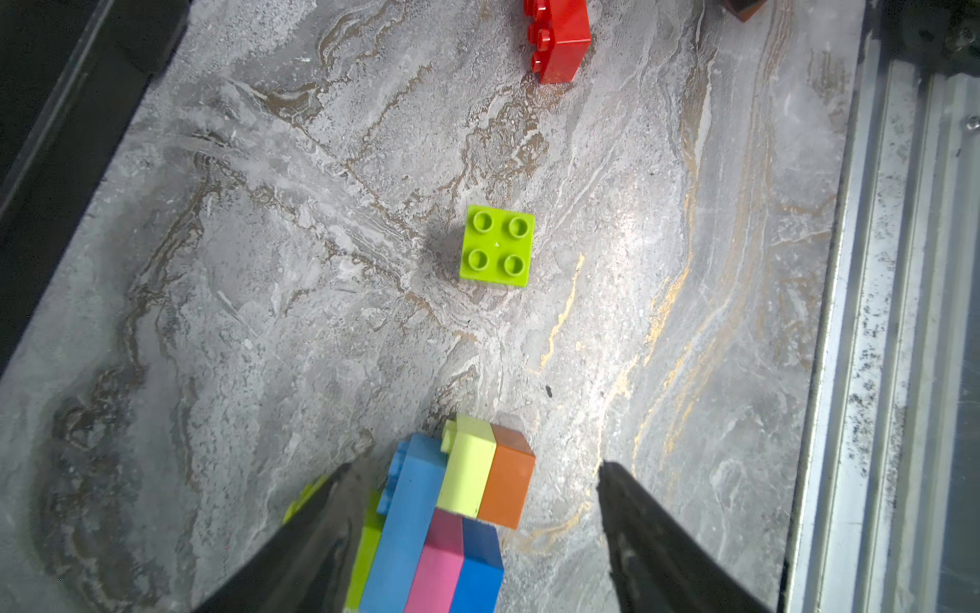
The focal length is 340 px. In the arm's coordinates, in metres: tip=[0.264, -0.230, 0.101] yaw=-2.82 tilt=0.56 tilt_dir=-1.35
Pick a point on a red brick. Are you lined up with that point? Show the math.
Red brick: pixel (559, 39)
Where the gripper would land: (471, 405)
Gap right in the picture ≈ 0.041 m
Gap up in the picture ≈ 0.172 m
Picture right, in the arm's axes = (cos(yaw), sin(yaw)) = (cos(-2.82), sin(-2.82)) = (-0.949, -0.316)
Picture up, in the arm's axes = (-sin(yaw), cos(yaw)) = (0.316, -0.949)
Move = gap right × picture right + gap up × picture up = 0.041 × (-0.949, -0.316) + 0.172 × (0.316, -0.949) = (0.015, -0.176) m
Goal = tip + move = (0.264, -0.230) + (0.015, -0.176) = (0.279, -0.406) m
Length of the move = √(0.015² + (-0.176)²) = 0.177 m
Lined up (within 0.02 m)? 0.177 ≥ 0.02, so no
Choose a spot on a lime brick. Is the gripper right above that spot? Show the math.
Lime brick: pixel (496, 246)
Where the gripper would land: (471, 405)
Gap right in the picture ≈ 0.009 m
Gap up in the picture ≈ 0.074 m
Picture right, in the arm's axes = (cos(yaw), sin(yaw)) = (cos(-2.82), sin(-2.82)) = (-0.949, -0.316)
Picture up, in the arm's axes = (-sin(yaw), cos(yaw)) = (0.316, -0.949)
Move = gap right × picture right + gap up × picture up = 0.009 × (-0.949, -0.316) + 0.074 × (0.316, -0.949) = (0.015, -0.073) m
Goal = tip + move = (0.264, -0.230) + (0.015, -0.073) = (0.279, -0.303) m
Length of the move = √(0.015² + (-0.073)²) = 0.075 m
Lined up (within 0.02 m)? 0.075 ≥ 0.02, so no
